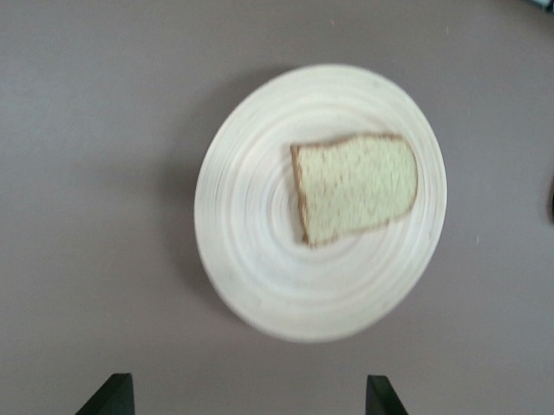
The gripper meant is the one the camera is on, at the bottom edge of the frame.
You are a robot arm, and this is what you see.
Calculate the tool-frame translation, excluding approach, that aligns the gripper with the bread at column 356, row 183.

It's 0.103 m to the right and 0.112 m up.

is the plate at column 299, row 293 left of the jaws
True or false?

False

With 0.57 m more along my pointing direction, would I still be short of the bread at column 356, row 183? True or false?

False

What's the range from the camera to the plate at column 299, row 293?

Depth: 0.480 m.

